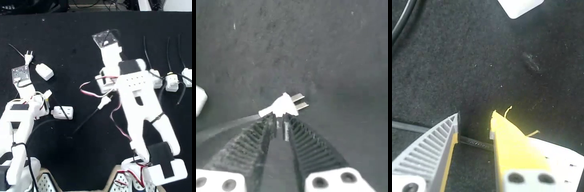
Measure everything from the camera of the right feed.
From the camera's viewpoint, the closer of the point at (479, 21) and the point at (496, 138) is the point at (496, 138).
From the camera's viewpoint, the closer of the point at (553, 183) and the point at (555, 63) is the point at (553, 183).
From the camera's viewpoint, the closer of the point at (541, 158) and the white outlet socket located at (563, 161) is the point at (541, 158).
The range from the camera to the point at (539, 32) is 15 centimetres.
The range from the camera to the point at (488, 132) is 14 centimetres.
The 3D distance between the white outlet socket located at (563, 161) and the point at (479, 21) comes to 12 centimetres.
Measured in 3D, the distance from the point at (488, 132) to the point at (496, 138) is 4 centimetres.
